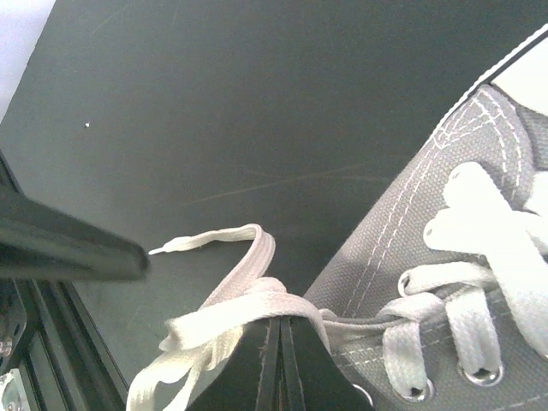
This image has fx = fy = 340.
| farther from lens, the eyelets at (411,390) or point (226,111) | Point (226,111). |
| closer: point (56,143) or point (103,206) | Point (103,206). |
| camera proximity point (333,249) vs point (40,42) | Point (333,249). |
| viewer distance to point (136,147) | 260mm. |
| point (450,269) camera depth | 75mm. |
